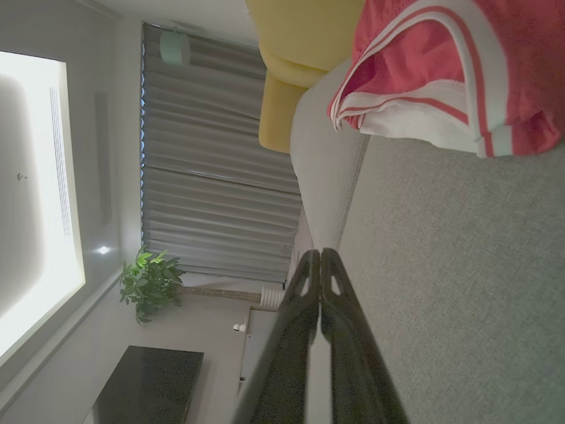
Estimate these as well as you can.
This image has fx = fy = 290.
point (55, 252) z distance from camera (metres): 2.96
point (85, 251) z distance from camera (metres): 3.40
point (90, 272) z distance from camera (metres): 3.57
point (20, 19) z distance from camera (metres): 2.20
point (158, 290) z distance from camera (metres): 3.41
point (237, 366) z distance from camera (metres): 2.84
